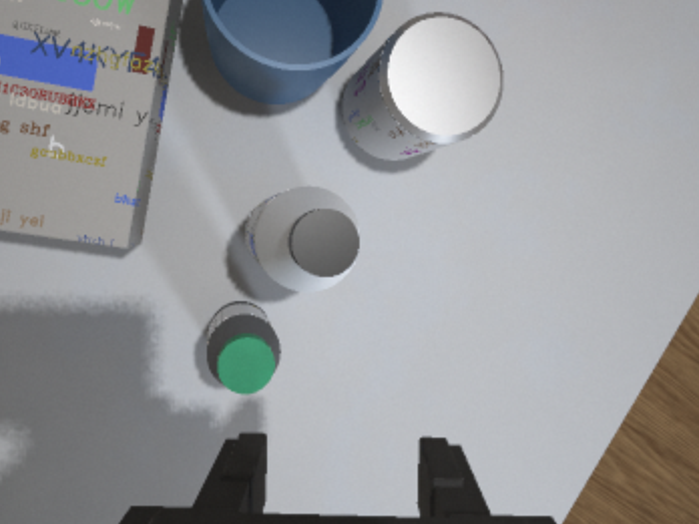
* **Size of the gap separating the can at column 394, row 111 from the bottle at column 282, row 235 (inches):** 2.1 in
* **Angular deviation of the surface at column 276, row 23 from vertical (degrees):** 90°
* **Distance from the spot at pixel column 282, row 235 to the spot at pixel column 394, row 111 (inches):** 3.9 in
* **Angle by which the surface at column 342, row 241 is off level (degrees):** 0°
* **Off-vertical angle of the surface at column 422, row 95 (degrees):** 90°
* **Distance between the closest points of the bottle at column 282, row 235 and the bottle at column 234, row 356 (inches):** 1.0 in
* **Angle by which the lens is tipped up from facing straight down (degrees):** 13°
